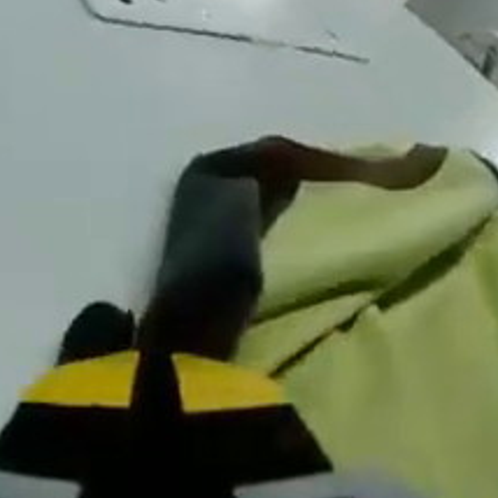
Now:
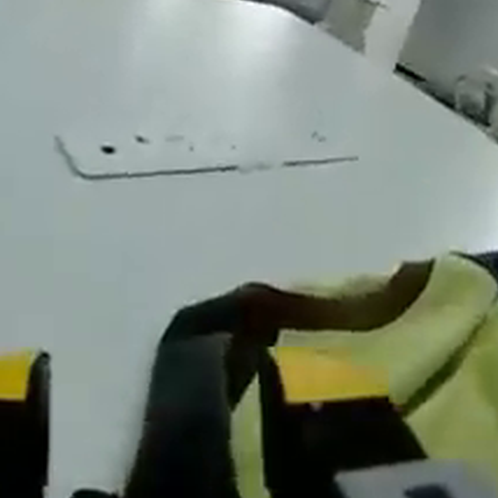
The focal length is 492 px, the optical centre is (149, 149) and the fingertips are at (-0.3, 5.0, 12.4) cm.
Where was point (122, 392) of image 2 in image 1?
[140, 217]
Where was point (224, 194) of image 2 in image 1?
[237, 60]
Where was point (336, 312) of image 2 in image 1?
[357, 169]
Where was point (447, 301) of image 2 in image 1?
[459, 186]
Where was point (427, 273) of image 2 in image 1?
[441, 157]
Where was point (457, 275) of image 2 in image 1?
[467, 169]
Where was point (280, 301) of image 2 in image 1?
[302, 155]
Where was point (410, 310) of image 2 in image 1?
[426, 184]
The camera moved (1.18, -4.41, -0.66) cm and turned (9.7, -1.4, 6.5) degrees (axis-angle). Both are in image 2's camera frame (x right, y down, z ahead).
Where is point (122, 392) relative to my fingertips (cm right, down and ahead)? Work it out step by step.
Match in image 1: (140, 217)
Lens distortion: too large to triangulate
Estimated depth ≈ 18.5 cm
Right of the camera ≈ -1.1 cm
Down from the camera ≈ 10.0 cm
Offset = (right, down, depth) - fingertips = (-1.1, 10.0, 18.5) - (-0.3, 5.0, 12.4) = (-0.8, 5.0, 6.1) cm
Would closing now pinch that exact spot? no
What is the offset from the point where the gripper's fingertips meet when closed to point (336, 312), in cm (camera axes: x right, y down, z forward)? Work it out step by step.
Match in image 1: (357, 169)
Lens distortion: too large to triangulate
Estimated depth ≈ 21.4 cm
Right of the camera ≈ 8.9 cm
Down from the camera ≈ 7.8 cm
Offset = (right, down, depth) - fingertips = (8.9, 7.8, 21.4) - (-0.3, 5.0, 12.4) = (9.2, 2.8, 9.0) cm
Would closing now pinch that exact spot? no
